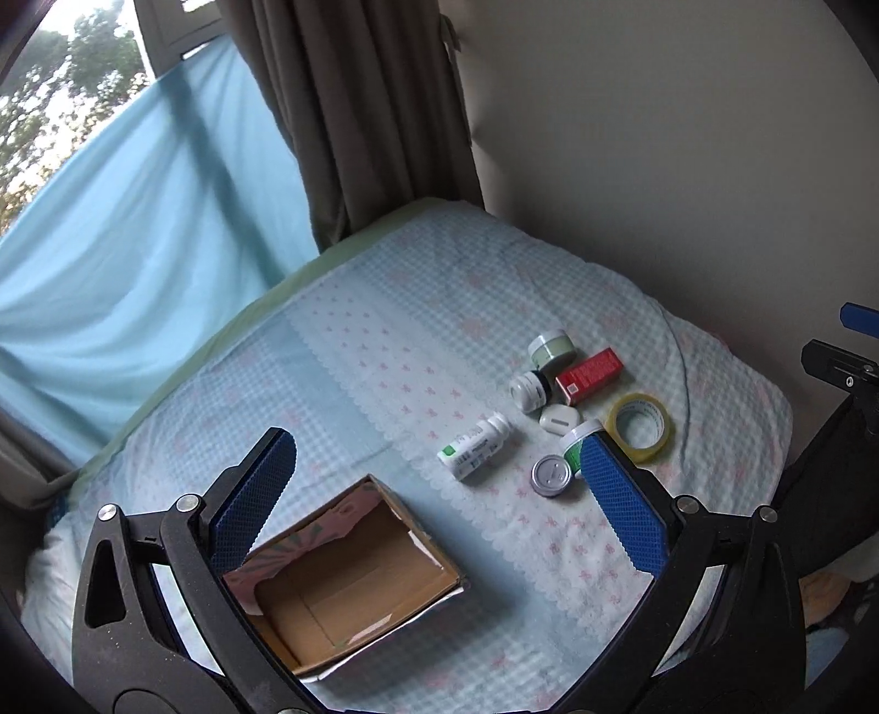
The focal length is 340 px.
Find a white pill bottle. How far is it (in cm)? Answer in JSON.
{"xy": [474, 447], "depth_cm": 42.6}
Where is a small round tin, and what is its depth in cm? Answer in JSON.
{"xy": [550, 474], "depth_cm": 39.7}
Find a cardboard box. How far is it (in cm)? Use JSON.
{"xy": [355, 571], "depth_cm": 37.5}
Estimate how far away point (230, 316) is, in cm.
91.0
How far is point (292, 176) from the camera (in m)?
0.822
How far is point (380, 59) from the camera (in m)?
0.597
